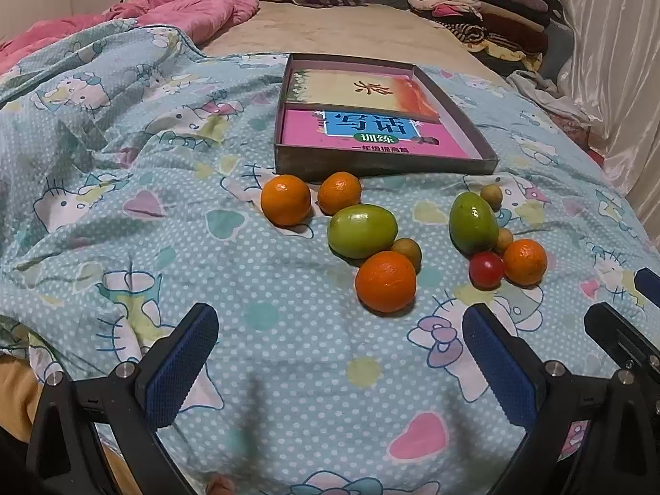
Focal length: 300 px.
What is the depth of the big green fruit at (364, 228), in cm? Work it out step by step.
Actual span: about 5.0 cm
Edges: (328, 241), (395, 219)
Span in the image = sqrt((395 - 328)^2 + (241 - 219)^2) = 71 px
Distance from the camera = focal length * actual span / span in the image = 300 * 5.0 / 71 = 21.1 cm
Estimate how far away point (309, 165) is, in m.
0.25
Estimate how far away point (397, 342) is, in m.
0.17
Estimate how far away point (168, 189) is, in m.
0.21
